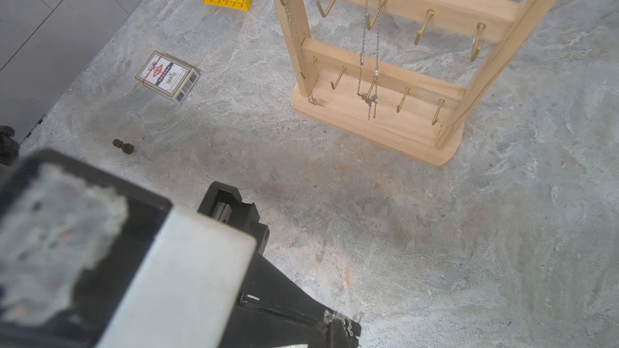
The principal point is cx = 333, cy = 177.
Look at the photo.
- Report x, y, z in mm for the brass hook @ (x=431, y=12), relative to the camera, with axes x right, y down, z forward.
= 84, -132, 197
